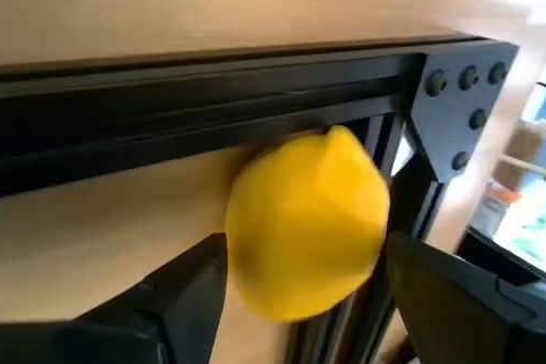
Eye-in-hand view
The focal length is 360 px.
Is the black frame rail near (143, 93) within a radius of 4 centimeters around the gripper fingertips? (Y/N)

N

where's the loose yellow lemon near (305, 230) from the tool tip, lateral vertical and depth
In centimeters, please.

left by 0.2 centimeters / up by 1.0 centimeters / back by 0.5 centimeters

